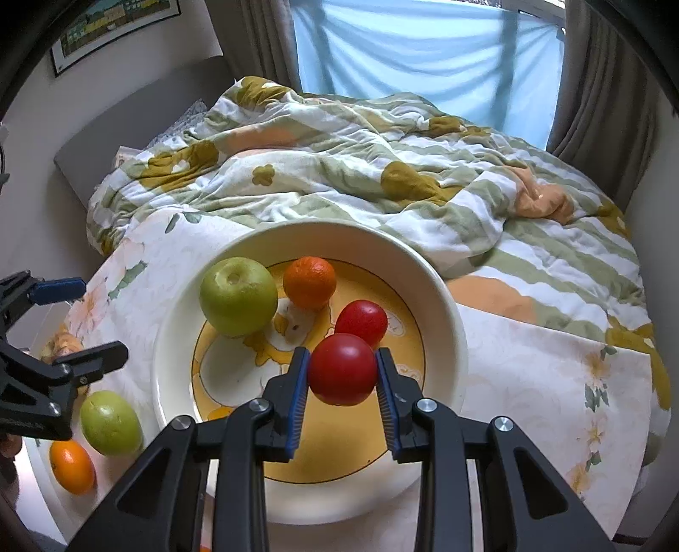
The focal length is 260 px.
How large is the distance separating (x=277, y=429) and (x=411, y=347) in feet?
0.365

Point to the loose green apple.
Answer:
(110,422)

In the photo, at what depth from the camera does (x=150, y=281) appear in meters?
0.228

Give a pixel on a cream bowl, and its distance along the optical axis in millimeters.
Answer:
(441, 297), 148 millimeters

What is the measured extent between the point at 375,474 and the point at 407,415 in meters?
0.067

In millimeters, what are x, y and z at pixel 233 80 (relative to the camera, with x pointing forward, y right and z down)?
(1078, -635, -1249)

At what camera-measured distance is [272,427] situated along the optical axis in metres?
0.070

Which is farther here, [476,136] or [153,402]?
[476,136]

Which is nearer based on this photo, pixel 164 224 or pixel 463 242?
pixel 164 224

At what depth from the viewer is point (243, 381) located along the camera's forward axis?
158 millimetres

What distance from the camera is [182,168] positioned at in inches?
28.77

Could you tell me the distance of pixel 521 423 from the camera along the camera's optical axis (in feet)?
0.411

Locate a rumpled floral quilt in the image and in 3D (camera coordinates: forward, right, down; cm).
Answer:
(381, 170), at (52.6, 9.2, -26.4)

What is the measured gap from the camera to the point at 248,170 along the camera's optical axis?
60.0 cm

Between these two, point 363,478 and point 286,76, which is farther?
point 286,76

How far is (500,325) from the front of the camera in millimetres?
183

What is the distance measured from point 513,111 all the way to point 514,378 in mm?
1271

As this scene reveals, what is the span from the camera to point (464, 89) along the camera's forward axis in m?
0.823

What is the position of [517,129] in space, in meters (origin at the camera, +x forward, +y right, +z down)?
(0.831, 0.828, -0.752)

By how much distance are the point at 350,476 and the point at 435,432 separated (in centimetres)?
8.6

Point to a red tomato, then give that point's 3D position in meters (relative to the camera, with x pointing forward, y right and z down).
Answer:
(361,321), at (0.149, 0.013, 0.018)
